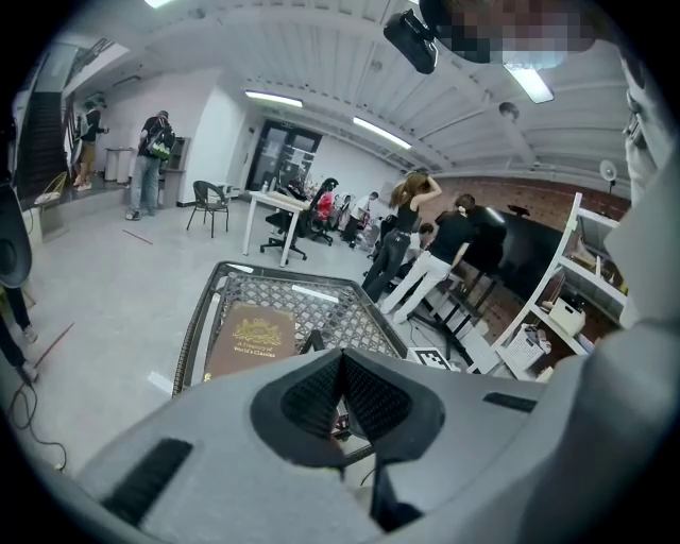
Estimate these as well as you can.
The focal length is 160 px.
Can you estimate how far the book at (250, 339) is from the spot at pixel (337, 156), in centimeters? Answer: Close to 494.4 centimeters.
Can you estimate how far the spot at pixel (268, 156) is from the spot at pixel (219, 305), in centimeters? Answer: Close to 532.0 centimeters.
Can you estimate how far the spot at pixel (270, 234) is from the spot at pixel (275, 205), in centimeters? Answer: Close to 119.3 centimeters.
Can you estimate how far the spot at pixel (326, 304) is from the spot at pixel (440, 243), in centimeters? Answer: Close to 149.2 centimeters.
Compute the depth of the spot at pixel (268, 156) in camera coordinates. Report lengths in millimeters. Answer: Its depth is about 3973 millimeters.
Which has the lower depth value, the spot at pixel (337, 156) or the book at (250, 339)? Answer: Pretty sure it's the book at (250, 339).
